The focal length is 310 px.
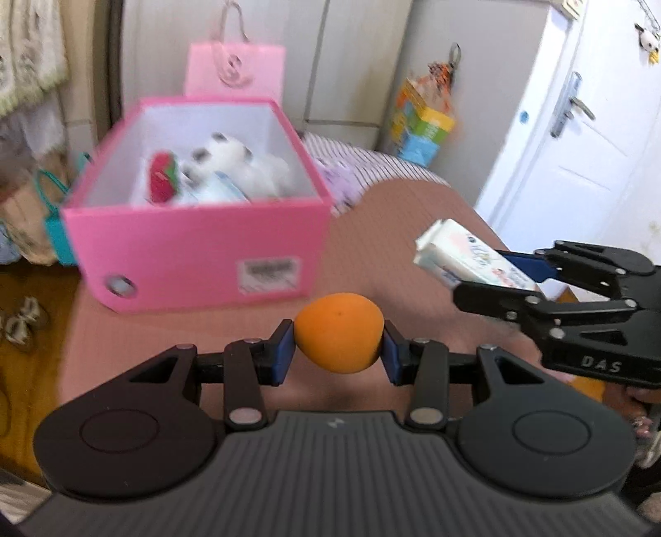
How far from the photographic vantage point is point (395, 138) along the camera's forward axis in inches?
39.44

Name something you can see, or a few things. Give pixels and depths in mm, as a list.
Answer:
- open pink storage box (198, 248): 207 mm
- white plush toy (240, 165): 344 mm
- orange foam ball (338, 333): 126 mm

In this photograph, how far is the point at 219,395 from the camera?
0.660 ft

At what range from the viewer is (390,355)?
0.381 feet

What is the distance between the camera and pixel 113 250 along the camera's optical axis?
182 mm

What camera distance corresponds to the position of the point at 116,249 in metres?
0.18

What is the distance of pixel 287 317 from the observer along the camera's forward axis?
0.27 m

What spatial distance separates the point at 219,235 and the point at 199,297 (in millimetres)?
70

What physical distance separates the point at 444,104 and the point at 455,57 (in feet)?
0.62

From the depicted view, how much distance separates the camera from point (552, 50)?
0.50m

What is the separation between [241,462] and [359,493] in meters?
0.02

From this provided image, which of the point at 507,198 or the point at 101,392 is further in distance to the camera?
the point at 507,198

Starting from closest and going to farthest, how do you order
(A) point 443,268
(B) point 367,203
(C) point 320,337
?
1. (C) point 320,337
2. (A) point 443,268
3. (B) point 367,203

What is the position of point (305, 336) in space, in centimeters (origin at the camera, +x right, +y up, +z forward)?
(-1.2, -3.6, 13.2)

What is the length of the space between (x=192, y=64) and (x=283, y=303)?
887mm

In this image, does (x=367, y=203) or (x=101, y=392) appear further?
(x=367, y=203)

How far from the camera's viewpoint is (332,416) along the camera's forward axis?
0.06 metres

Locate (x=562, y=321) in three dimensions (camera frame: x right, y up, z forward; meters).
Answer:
(0.119, -0.034, 0.124)
